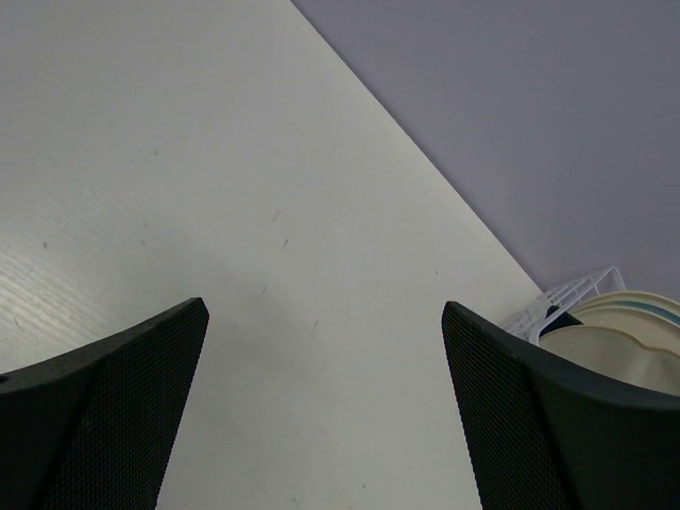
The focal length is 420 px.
What's the distance to the surface at [19, 27] from the camera position?
12.4 in
Hey, which is nearer the camera, the surface at [420, 344] or the surface at [217, 206]?
the surface at [217, 206]
distance camera the surface at [250, 54]
17.3 in
